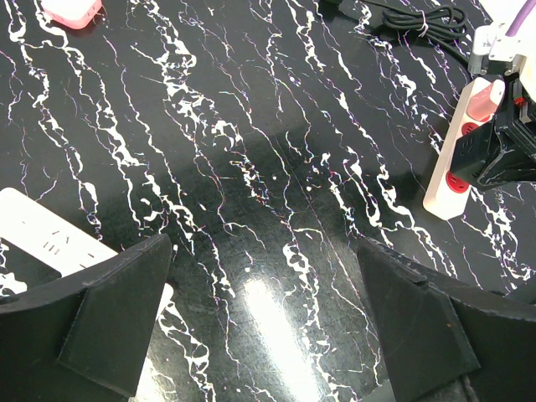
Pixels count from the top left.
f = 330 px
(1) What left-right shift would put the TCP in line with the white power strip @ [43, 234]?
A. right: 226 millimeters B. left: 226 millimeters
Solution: B. left: 226 millimeters
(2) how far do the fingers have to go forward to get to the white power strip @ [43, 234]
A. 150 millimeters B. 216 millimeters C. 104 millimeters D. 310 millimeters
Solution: C. 104 millimeters
